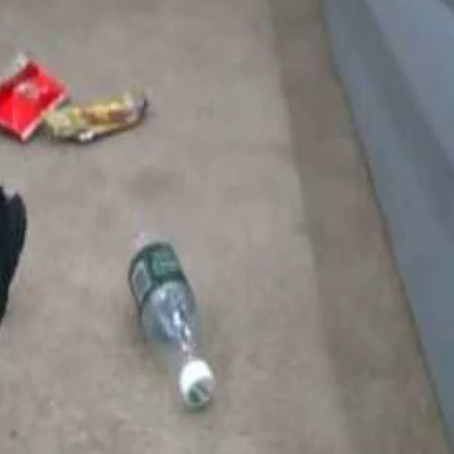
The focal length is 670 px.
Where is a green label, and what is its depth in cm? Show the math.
Location: (154, 269)
Edge pixels: (130, 284), (177, 258)
Span in the image = sqrt((177 - 130)^2 + (284 - 258)^2) = 54 px
Physical span ≈ 5.4 cm
Distance = focal length * physical span / span in the image = 670 * 5.4 / 54 = 67.0 cm
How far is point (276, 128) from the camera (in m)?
1.146
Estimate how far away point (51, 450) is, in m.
0.599
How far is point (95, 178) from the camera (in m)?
0.970
